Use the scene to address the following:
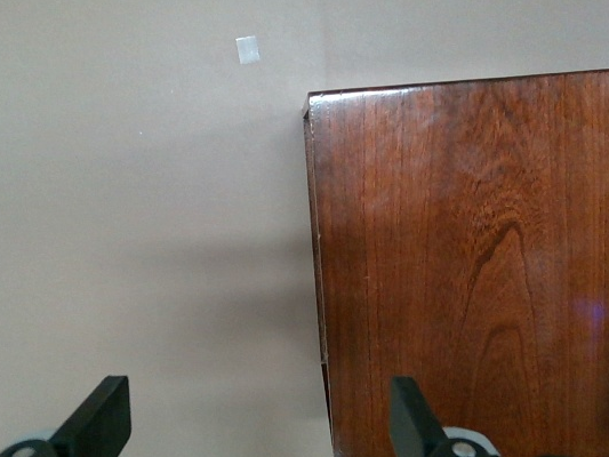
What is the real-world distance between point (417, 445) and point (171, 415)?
0.578 m

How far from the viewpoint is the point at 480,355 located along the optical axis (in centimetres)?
38.6

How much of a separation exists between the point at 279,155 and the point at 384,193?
226 mm

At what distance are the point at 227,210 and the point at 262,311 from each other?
0.141 meters

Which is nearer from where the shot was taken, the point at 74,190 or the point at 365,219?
the point at 365,219

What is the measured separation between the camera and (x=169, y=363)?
0.598m

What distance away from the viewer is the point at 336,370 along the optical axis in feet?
1.254

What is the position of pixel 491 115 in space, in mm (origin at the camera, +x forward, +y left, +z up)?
(345, -145, 87)

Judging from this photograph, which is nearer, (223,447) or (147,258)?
(147,258)

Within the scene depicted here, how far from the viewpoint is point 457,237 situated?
0.363 metres

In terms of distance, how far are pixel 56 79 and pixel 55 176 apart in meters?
0.118

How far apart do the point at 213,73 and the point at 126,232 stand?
22.8 centimetres

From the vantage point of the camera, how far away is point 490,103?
34.3 cm

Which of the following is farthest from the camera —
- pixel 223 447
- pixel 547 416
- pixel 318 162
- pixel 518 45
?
pixel 223 447

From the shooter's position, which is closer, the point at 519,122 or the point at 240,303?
the point at 519,122

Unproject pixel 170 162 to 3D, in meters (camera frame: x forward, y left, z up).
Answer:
(0.544, 0.167, 0.082)

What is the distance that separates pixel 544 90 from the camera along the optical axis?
343 millimetres

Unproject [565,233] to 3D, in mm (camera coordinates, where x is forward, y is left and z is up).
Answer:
(366, -212, -4)

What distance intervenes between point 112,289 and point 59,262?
0.250 feet

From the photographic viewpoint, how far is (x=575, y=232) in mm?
367

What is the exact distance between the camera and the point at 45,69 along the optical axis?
0.515 metres

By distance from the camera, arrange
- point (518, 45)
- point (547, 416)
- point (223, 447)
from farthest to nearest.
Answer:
point (223, 447) > point (518, 45) > point (547, 416)

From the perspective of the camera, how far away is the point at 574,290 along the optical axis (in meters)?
0.377
